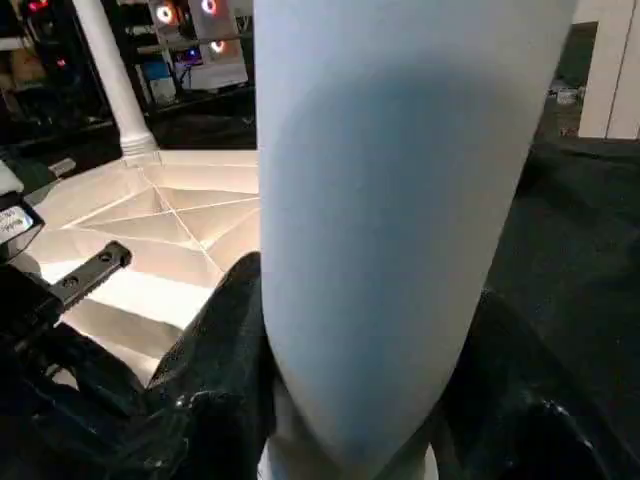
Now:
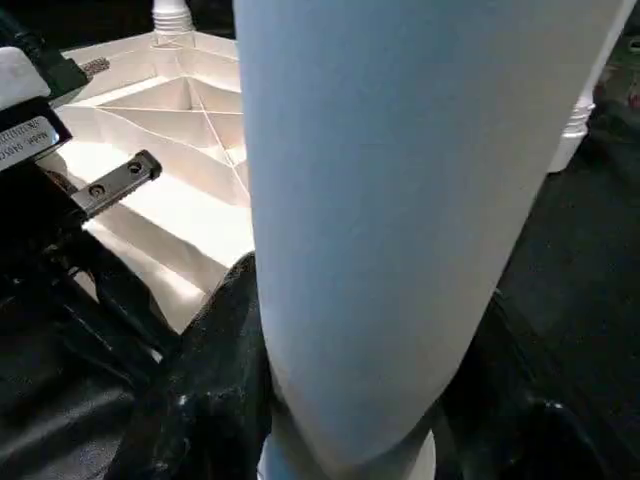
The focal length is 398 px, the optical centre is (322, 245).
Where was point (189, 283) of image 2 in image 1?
hidden
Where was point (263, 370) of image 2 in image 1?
on the gripper
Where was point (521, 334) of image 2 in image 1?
on the gripper
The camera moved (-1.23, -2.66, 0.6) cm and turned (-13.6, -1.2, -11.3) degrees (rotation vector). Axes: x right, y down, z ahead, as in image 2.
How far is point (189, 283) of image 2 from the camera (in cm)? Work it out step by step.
Same point in image 1: hidden, so can't triangulate
Depth ≈ 25.7 cm
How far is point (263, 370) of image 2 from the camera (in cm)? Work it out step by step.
Same point in image 1: it moves with the camera, so can't triangulate
Depth ≈ 7.0 cm
